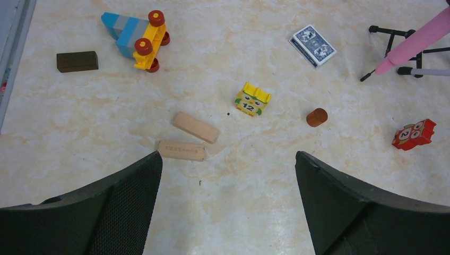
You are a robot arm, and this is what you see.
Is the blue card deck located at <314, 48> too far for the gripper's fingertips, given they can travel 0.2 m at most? yes
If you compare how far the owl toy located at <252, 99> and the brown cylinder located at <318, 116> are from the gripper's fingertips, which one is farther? brown cylinder
